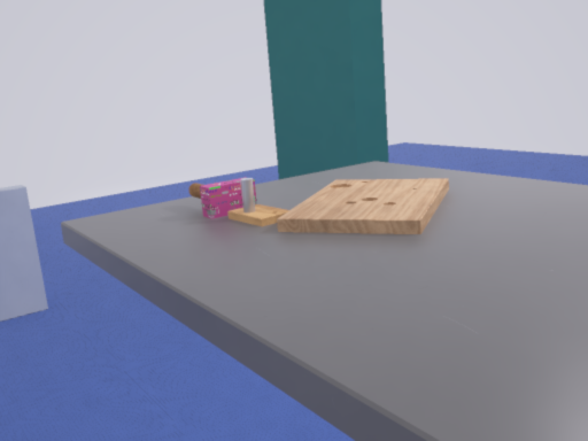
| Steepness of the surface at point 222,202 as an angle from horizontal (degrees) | 90 degrees |
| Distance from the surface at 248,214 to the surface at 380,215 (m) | 0.158 m |
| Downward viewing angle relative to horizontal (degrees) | 14 degrees |
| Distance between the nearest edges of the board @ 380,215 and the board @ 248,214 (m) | 0.004 m |
